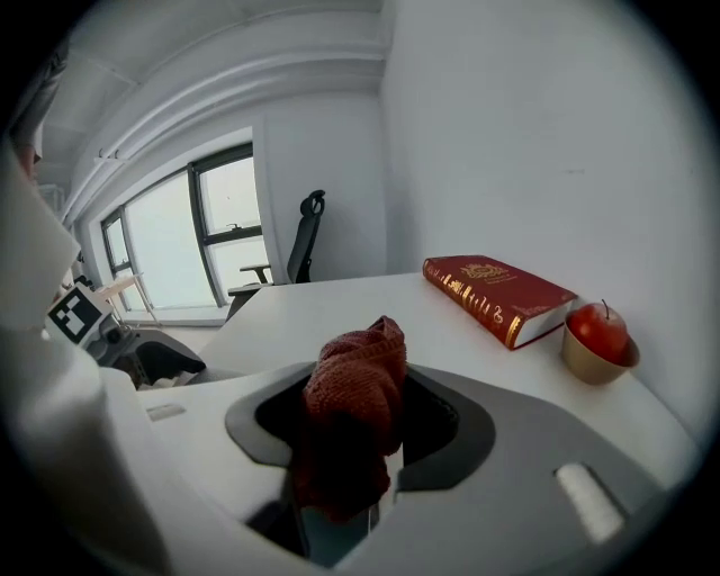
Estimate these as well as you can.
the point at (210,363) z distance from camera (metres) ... 0.178
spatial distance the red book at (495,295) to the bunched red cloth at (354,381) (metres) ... 0.249
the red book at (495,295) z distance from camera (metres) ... 0.211
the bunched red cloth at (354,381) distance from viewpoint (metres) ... 0.065
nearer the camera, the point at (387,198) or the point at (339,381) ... point at (339,381)
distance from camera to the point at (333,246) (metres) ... 1.421
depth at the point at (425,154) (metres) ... 0.614
